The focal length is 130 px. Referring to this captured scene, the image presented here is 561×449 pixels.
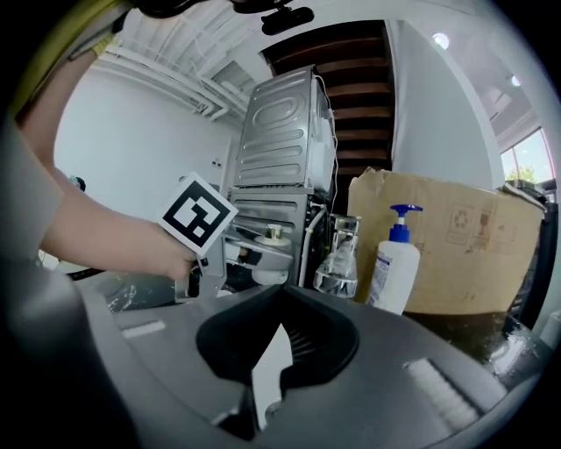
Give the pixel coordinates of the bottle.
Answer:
[266,235]

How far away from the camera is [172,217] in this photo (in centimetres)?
10.8

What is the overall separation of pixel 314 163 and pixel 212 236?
22.52 inches

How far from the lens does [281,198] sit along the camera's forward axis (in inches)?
24.15

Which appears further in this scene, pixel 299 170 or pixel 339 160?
pixel 339 160

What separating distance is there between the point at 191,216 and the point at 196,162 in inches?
88.99

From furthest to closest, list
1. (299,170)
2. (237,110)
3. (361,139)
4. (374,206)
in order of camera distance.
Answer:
1. (237,110)
2. (361,139)
3. (299,170)
4. (374,206)

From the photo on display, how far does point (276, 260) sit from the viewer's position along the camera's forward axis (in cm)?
18.6

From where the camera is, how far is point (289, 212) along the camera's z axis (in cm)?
59.3

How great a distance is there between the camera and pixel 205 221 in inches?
4.95

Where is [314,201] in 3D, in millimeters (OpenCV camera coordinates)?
(142, -95, 591)

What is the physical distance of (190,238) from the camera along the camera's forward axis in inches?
4.68

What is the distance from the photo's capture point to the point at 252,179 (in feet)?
2.293

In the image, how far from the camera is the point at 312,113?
1.821 ft

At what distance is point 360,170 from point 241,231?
2.060m

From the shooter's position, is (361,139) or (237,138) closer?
(361,139)

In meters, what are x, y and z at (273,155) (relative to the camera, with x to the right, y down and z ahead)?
(-0.051, -0.341, 0.640)

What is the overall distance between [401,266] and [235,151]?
282.9 cm
